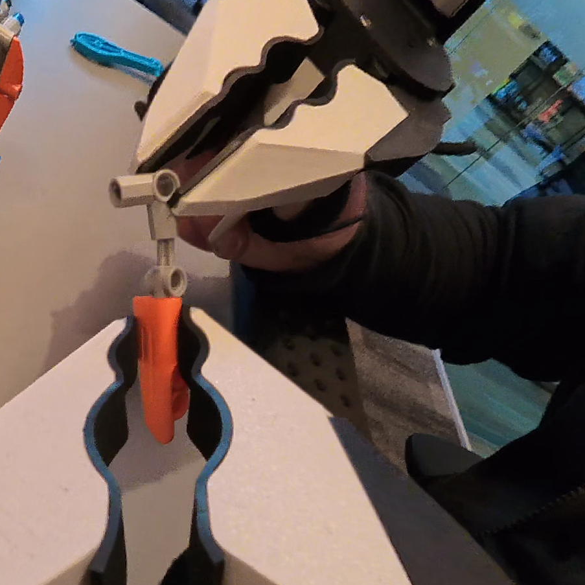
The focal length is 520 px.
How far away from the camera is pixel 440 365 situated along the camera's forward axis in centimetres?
241.0

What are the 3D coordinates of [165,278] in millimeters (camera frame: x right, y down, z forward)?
(-32, -3, 123)

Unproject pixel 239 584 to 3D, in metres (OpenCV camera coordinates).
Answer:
(-0.007, 0.038, 0.063)

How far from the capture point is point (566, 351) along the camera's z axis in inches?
15.63

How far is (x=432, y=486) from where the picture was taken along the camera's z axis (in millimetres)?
365

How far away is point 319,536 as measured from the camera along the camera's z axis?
72 mm

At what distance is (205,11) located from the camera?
0.516 feet

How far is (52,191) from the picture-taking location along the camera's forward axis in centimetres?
30.1

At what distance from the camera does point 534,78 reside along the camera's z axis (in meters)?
4.14

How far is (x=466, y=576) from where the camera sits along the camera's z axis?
7.1 cm

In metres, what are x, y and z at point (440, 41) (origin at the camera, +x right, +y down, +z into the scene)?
(0.051, -0.096, 0.246)

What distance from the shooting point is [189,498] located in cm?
23.1
